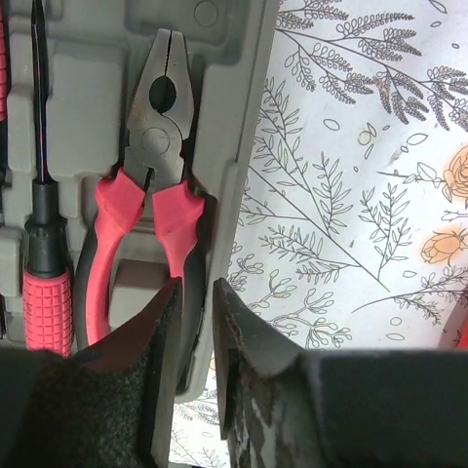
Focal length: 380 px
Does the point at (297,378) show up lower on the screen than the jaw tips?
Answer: yes
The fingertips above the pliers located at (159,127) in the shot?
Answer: no
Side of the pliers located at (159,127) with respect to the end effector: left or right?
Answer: left
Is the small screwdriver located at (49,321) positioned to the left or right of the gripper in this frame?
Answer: left
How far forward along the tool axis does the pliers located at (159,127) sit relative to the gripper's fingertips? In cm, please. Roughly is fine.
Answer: 4
